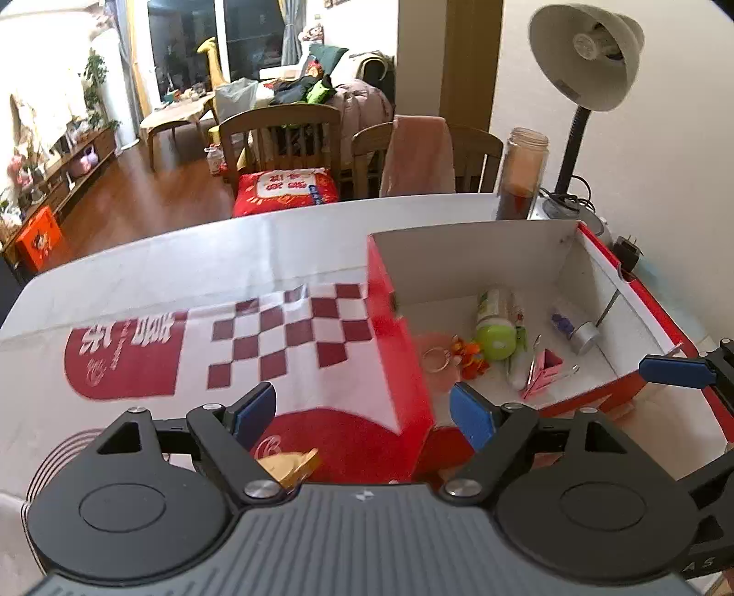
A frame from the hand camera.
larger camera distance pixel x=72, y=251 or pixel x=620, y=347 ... Pixel x=72, y=251
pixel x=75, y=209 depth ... 228.1 cm
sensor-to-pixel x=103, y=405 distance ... 30.1 cm
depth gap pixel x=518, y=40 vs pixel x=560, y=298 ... 29.1 cm
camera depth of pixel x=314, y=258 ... 47.8 cm
